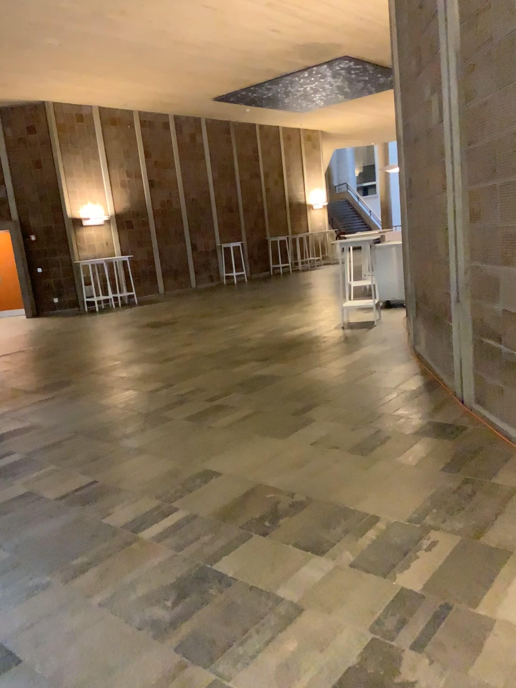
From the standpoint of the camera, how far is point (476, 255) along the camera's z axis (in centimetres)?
376

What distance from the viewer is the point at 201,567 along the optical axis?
2521mm

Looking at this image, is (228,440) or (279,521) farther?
(228,440)

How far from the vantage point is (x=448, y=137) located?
373cm

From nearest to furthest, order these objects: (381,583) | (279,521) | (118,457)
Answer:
(381,583) → (279,521) → (118,457)

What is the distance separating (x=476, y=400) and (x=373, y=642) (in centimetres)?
242

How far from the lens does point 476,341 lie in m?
3.96

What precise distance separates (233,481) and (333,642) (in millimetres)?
1443

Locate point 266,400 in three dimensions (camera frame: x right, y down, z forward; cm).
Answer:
(8, 55, 487)

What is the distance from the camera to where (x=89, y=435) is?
4406 mm

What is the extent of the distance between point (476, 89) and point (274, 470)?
2599 millimetres

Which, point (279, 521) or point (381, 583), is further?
point (279, 521)

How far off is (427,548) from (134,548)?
4.46ft

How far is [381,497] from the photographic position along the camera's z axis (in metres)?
2.98

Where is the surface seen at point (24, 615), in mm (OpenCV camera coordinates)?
(-949, 1139, 2322)

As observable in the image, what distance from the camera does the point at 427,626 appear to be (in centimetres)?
202

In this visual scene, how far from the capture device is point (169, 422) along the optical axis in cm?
455

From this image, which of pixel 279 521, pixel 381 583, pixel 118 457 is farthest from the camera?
pixel 118 457

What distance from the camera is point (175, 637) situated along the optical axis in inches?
82.9

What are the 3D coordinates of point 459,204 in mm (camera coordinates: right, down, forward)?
(1338, -873, 3756)

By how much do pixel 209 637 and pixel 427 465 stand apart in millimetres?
1707

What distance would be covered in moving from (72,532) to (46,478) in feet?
2.76
